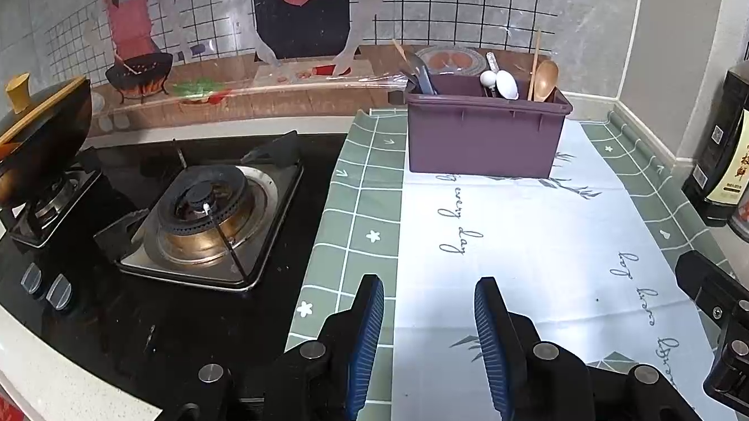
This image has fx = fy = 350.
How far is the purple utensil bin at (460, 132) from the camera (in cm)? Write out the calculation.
True size ≈ 18.1 cm
Edge pixels: (407, 122), (561, 129)
Apparent size = sqrt((561 - 407)^2 + (129 - 122)^2) = 154 px
Distance from the camera = focal length * true size / apparent size = 350 * 18.1 / 154 = 41.1 cm
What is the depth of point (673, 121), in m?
0.397
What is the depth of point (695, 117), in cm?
35.4
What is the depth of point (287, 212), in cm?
35.8
